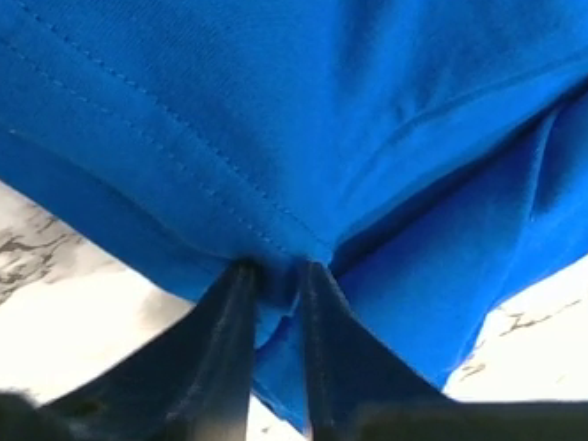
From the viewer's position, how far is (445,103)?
147mm

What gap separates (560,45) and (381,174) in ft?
0.16

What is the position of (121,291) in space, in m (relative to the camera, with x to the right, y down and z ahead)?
(-0.041, 0.017, 0.166)

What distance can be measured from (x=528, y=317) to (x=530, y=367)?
36 mm

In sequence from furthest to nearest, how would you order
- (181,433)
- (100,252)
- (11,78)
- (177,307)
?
(177,307) > (100,252) > (11,78) > (181,433)

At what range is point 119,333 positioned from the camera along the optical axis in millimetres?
175

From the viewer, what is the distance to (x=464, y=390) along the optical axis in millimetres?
260

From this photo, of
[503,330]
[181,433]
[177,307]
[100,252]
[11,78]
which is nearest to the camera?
[181,433]

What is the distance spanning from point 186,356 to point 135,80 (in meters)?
0.05

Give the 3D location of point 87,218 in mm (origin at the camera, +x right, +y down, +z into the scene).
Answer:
(-41, 0, 139)

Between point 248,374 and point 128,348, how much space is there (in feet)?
0.20

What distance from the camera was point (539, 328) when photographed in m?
0.25

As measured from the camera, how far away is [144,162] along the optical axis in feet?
0.42

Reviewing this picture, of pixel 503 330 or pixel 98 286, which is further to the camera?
pixel 503 330

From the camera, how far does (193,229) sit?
14.0cm

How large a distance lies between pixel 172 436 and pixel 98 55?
0.244ft

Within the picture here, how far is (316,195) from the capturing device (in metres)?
0.15

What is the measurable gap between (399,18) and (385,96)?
0.02m

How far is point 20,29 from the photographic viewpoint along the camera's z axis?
11.0 centimetres

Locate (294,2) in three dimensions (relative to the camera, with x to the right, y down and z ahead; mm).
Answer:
(0, -39, 122)

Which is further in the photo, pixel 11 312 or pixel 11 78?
pixel 11 312

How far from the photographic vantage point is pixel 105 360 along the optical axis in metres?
0.18

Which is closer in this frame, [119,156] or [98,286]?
[119,156]
